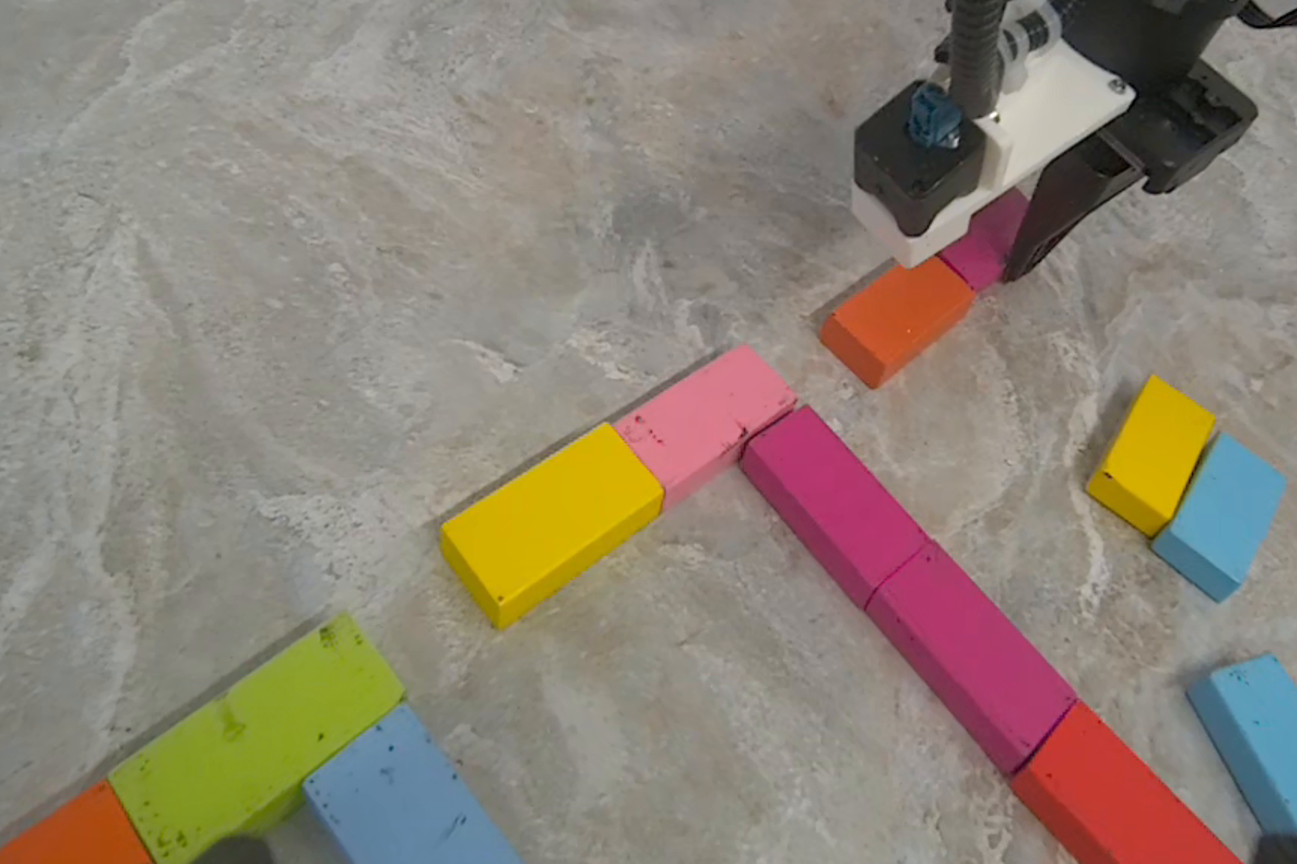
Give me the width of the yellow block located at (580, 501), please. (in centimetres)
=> Close to 3.3 centimetres.
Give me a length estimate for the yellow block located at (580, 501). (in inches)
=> 2.4 inches.
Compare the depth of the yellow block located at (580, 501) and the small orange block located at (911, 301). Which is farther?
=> The small orange block is further away.
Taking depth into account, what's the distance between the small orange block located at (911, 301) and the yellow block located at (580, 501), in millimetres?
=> It's about 152 millimetres.
